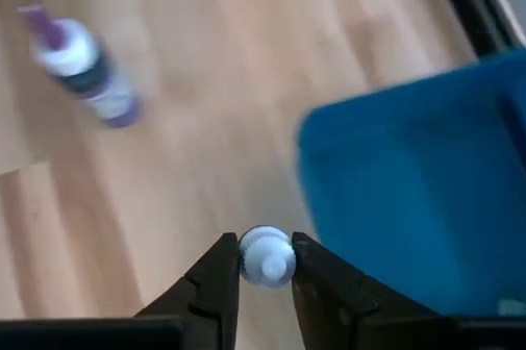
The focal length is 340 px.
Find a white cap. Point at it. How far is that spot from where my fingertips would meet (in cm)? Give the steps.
Where the fingertips would meet: pixel (266, 246), depth ~ 10.9 cm
White cap: pixel (267, 251), depth ~ 9.0 cm
Ahead = object depth - fingertip depth = 9.0 - 10.9 = -1.9 cm
Right of the fingertips ~ -0.2 cm
Down from the fingertips ~ -0.2 cm
Straight-line distance = sqrt(ahead**2 + right**2 + down**2) = sqrt((-1.9)**2 + (-0.2)**2 + (-0.2)**2) = 1.9 cm
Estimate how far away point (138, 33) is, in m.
0.291
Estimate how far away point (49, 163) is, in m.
0.274
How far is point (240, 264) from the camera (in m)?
0.093
